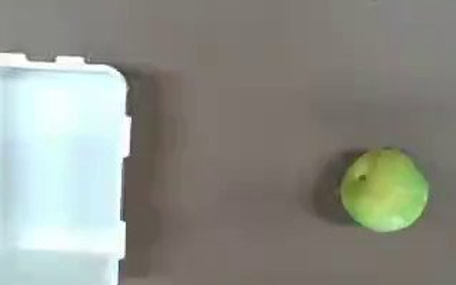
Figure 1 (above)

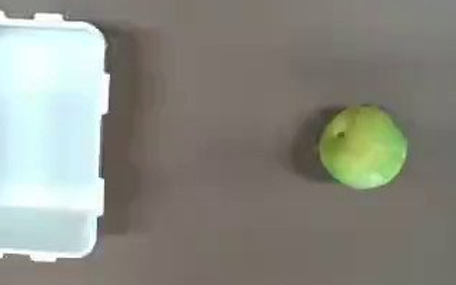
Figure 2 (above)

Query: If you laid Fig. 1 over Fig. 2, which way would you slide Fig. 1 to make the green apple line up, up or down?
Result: Up.
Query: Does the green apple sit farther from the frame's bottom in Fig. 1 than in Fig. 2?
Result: No.
